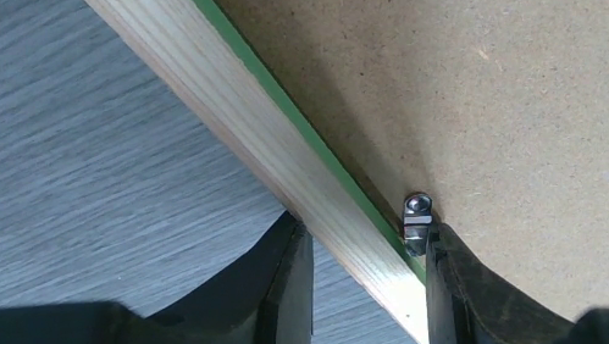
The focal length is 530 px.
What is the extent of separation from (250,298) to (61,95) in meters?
0.07

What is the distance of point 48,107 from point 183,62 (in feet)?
0.14

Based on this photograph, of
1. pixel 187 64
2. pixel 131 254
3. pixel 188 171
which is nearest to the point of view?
pixel 187 64

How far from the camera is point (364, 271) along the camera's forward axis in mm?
150

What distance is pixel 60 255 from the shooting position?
0.17 meters

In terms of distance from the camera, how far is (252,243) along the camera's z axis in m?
0.17

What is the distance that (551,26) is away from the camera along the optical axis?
0.352 feet

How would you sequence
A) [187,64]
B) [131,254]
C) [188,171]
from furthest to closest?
[131,254], [188,171], [187,64]

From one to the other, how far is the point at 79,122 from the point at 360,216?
0.07m

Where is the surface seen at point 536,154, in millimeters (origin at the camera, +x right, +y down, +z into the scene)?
(60, -5, 129)

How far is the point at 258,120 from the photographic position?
0.12 meters

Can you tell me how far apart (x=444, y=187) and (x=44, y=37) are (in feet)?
0.32

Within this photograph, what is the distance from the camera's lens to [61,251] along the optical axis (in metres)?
0.16

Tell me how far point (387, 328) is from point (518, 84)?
0.399ft

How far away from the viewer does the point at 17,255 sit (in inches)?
6.49

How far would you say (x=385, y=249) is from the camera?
0.472 ft

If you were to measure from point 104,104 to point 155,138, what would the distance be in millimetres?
14

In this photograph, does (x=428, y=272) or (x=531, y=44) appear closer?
(x=531, y=44)

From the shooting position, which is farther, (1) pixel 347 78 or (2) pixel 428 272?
(2) pixel 428 272

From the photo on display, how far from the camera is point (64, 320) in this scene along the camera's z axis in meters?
0.04

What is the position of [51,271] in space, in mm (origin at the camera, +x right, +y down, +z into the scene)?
(-74, 30, 171)

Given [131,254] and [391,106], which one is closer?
[391,106]

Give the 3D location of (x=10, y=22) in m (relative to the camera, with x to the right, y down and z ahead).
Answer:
(-0.058, -0.030, 0.114)
